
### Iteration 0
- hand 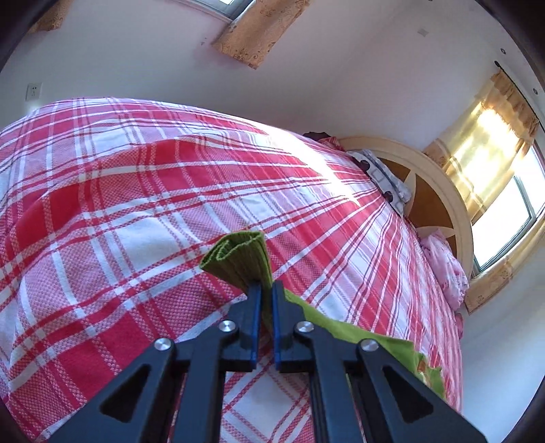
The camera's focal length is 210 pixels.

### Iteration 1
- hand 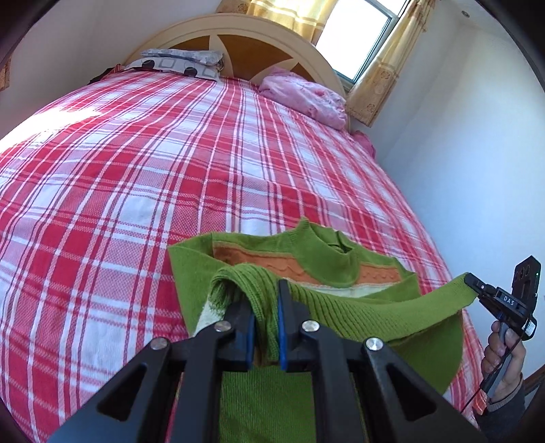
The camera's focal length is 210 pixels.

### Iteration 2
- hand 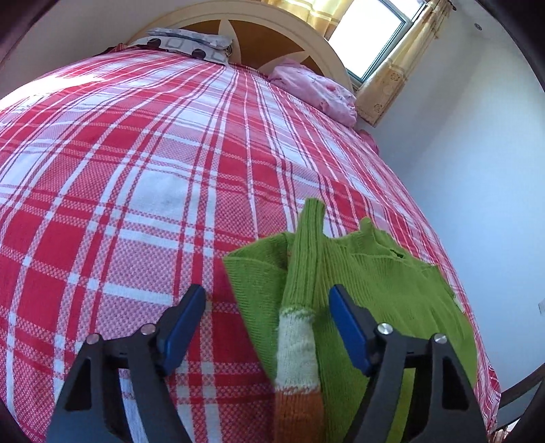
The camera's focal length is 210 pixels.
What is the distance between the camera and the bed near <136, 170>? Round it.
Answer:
approx. 0.15 m
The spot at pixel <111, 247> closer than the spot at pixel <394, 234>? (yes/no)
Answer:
yes
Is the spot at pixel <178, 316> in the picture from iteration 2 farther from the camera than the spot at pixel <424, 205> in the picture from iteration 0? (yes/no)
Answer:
no
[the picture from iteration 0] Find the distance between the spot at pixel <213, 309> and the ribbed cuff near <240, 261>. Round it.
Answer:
approx. 0.06 m
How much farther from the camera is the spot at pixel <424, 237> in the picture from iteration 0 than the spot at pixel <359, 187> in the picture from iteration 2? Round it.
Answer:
0.95 m
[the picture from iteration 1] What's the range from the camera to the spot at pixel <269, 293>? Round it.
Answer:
approx. 0.10 m
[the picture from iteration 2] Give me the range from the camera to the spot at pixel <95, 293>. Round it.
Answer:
approx. 0.08 m
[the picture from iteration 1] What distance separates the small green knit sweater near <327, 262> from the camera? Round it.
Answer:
approx. 0.27 m
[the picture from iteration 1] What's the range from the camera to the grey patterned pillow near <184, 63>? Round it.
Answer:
approx. 0.84 m
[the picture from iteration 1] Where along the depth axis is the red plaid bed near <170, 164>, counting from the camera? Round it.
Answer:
approx. 0.30 m
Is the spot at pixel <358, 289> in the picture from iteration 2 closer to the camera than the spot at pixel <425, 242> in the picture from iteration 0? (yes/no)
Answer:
yes
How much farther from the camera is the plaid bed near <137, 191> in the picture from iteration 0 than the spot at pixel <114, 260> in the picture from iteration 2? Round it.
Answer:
0.07 m
